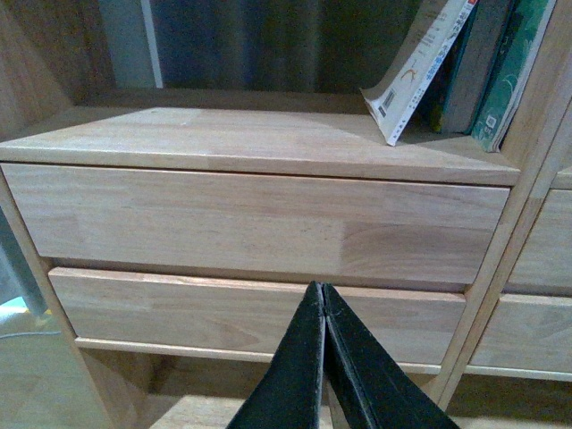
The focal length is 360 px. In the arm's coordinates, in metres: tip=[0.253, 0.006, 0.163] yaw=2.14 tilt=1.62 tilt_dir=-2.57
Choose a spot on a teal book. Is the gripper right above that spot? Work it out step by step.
Teal book: at (529, 18)
Going straight down, the gripper lands: below the image
Error right in the image ≈ 0.225 m
Error up in the image ≈ 0.309 m
Image right, in the arm's axes = (cos(yaw), sin(yaw)) = (cos(2.14), sin(2.14)) = (-0.539, 0.842)
Image up, in the arm's axes = (-sin(yaw), cos(yaw)) = (-0.842, -0.539)
Move = error right × image right + error up × image up = 0.225 × (-0.539, 0.842) + 0.309 × (-0.842, -0.539) = (-0.381, 0.023) m
New position = tip + move = (0.253, 0.006) + (-0.381, 0.023) = (-0.128, 0.029) m
Distance to move = √((-0.381)² + 0.023²) = 0.382 m
Lined up (within 0.02 m)? 0.382 ≥ 0.02, so no
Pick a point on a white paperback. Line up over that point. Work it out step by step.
White paperback: at (391, 100)
Going straight down, the gripper lands: below the image
Error right in the image ≈ 0.122 m
Error up in the image ≈ 0.369 m
Image right, in the arm's axes = (cos(yaw), sin(yaw)) = (cos(2.14), sin(2.14)) = (-0.539, 0.842)
Image up, in the arm's axes = (-sin(yaw), cos(yaw)) = (-0.842, -0.539)
Move = error right × image right + error up × image up = 0.122 × (-0.539, 0.842) + 0.369 × (-0.842, -0.539) = (-0.376, -0.096) m
New position = tip + move = (0.253, 0.006) + (-0.376, -0.096) = (-0.123, -0.090) m
Distance to move = √((-0.376)² + (-0.096)²) = 0.388 m
Already lined up (within 0.02 m)? 0.388 ≥ 0.02, so no
